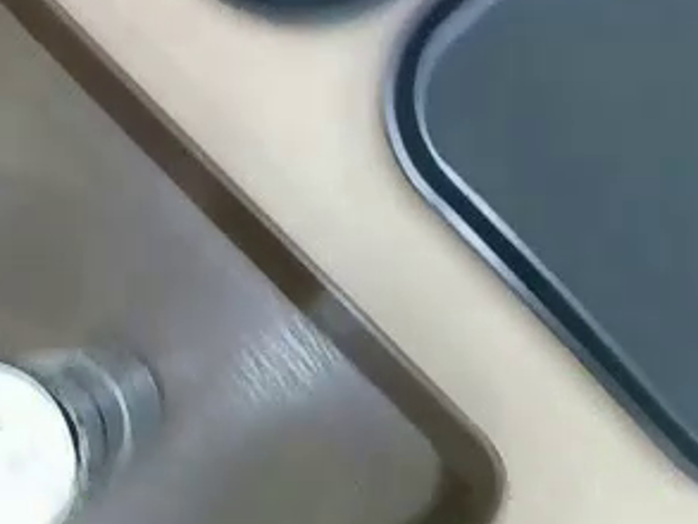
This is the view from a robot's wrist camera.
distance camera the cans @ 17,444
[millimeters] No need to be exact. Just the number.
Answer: 222
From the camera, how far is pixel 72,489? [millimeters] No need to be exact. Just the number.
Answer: 223
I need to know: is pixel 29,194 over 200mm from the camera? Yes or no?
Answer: yes
